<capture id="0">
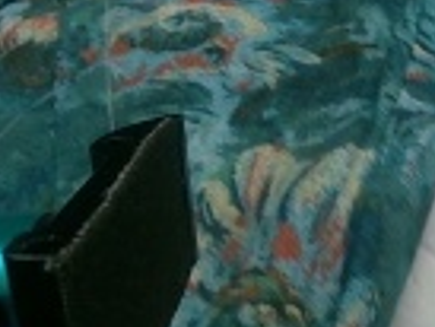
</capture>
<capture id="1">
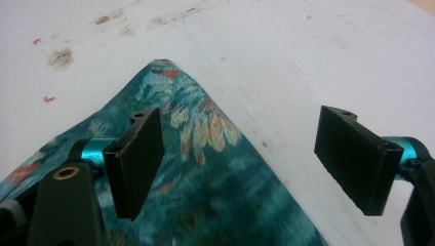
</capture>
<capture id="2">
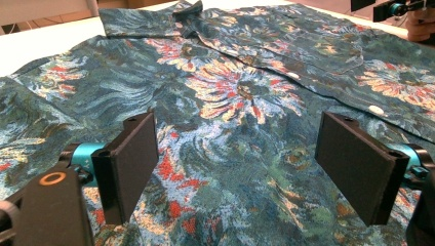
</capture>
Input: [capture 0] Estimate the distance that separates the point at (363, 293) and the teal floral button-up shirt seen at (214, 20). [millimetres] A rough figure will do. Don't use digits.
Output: One hundred forty-three millimetres
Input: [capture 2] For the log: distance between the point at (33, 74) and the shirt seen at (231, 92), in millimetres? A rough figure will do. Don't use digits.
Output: One hundred eighty-one millimetres
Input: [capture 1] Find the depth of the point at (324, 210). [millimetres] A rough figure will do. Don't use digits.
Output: One hundred forty-one millimetres
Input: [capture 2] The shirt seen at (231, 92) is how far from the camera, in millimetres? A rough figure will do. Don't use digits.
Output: Two hundred nineteen millimetres
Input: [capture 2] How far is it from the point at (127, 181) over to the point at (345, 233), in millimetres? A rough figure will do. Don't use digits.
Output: One hundred seventeen millimetres
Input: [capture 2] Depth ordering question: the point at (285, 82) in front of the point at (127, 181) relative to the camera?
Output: No
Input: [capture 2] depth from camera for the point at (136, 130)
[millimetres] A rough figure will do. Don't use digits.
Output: Eighty-eight millimetres
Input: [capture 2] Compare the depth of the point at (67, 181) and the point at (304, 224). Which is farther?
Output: The point at (304, 224)
